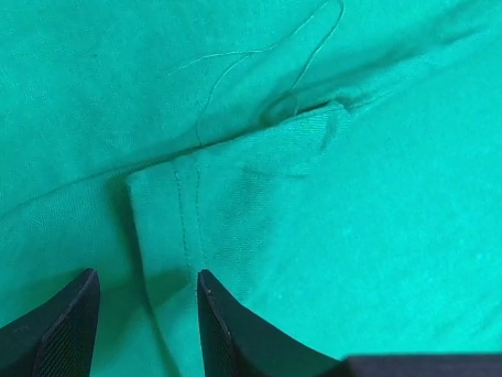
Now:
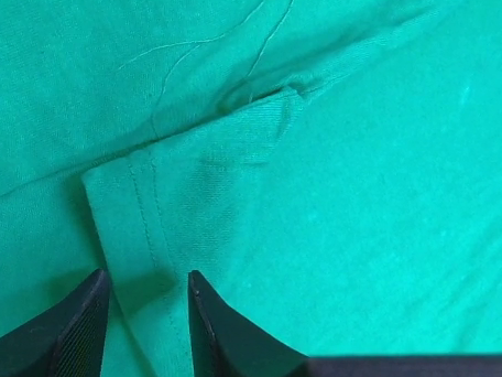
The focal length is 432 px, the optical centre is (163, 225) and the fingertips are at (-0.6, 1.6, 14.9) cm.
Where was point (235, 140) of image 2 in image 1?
[279, 151]
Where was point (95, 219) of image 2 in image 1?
[135, 222]
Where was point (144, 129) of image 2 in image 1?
[189, 136]
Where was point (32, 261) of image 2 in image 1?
[70, 258]
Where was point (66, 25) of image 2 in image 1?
[120, 30]
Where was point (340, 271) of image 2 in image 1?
[372, 288]
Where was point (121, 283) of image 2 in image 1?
[154, 288]
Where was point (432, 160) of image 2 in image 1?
[472, 181]
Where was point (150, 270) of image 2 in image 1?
[184, 276]
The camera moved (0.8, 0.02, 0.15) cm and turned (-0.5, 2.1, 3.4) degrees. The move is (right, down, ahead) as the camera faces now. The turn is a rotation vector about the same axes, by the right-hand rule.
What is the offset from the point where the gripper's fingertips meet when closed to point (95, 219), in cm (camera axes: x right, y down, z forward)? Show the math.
Match in image 1: (135, 222)
Lens distortion: small
With the camera's turn undone = (135, 222) rotated by (0.5, -2.1, -3.4) degrees = (119, 220)
Shift in x = 119 - 95 = 24 px
Pixels from centre = 119 - 163 = -44 px
Depth = (focal length × move right - pixels from centre × move ahead) / shift = (432 × 0.8 - (-44) × 0.15) / 24 = (345.6 - (-6.6)) / 24 = 352.2 / 24 = 14.7 cm
Right of the camera = (x - centre x) × depth / focal length = (95 - 163) × 14.7 / 432 = -2.3 cm
Down from the camera = (y - centre y) × depth / focal length = (219 - 225) × 14.7 / 432 = -0.2 cm
From the fingertips = (right, down, depth) - fingertips = (-2.3, -0.2, 14.7) - (-0.6, 1.6, 14.9) = (-1.7, -1.8, -0.2) cm
Between the fingers? maybe
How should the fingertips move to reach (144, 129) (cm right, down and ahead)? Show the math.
Match in image 1: (189, 136)
Lens distortion: small
With the camera's turn undone = (189, 136) rotated by (0.5, -2.1, -3.4) degrees = (168, 131)
Shift in x = 168 - 144 = 24 px
Pixels from centre = 168 - 163 = 5 px
Depth = (focal length × move right - pixels from centre × move ahead) / shift = (432 × 0.8 - 5 × 0.15) / 24 = (345.6 - 0.75) / 24 = 344.85 / 24 = 14.4 cm
Right of the camera = (x - centre x) × depth / focal length = (144 - 163) × 14.4 / 432 = -0.6 cm
Down from the camera = (y - centre y) × depth / focal length = (129 - 225) × 14.4 / 432 = -3.2 cm
From the fingertips = (right, down, depth) - fingertips = (-0.6, -3.2, 14.4) - (-0.6, 1.6, 14.9) = (0.0, -4.8, -0.5) cm
Between the fingers? no
